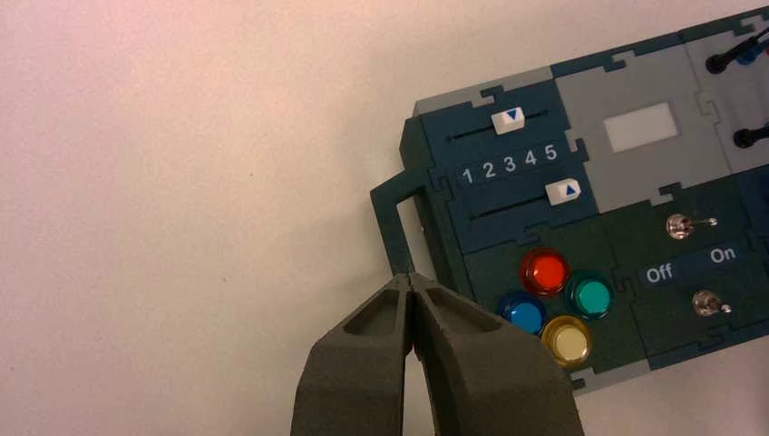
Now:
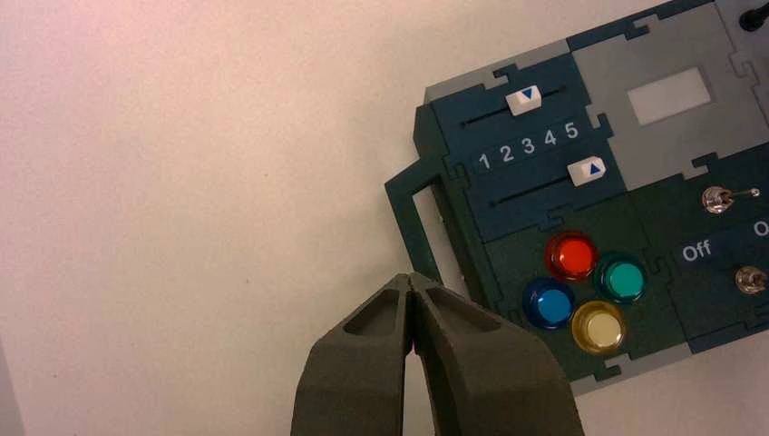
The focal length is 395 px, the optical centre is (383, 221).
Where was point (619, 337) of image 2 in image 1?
[585, 351]
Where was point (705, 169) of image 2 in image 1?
[670, 197]
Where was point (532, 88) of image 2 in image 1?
[517, 110]
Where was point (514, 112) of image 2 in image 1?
[498, 131]
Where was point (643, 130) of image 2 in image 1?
[616, 157]
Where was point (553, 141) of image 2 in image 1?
[533, 161]
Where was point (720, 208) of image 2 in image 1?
[682, 234]
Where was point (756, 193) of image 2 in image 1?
[714, 222]
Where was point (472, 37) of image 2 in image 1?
[462, 56]
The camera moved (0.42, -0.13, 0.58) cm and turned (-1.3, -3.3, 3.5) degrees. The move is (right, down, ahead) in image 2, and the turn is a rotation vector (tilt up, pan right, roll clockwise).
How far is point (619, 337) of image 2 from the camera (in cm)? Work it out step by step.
In image 1: (585, 351)
Lens distortion: small
Corrected for the turn = (585, 351) rotated by (1.3, 3.3, -3.5) degrees = (621, 332)
Shift in y = 332 - 337 = -5 px, too small to triangulate
Estimated depth ~ 23.7 cm
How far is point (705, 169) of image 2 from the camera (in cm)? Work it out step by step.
In image 1: (670, 197)
Lens distortion: small
Corrected for the turn = (670, 197) rotated by (1.3, 3.3, -3.5) degrees = (705, 168)
Shift in y = 168 - 169 = -1 px, too small to triangulate
Estimated depth ~ 25.0 cm
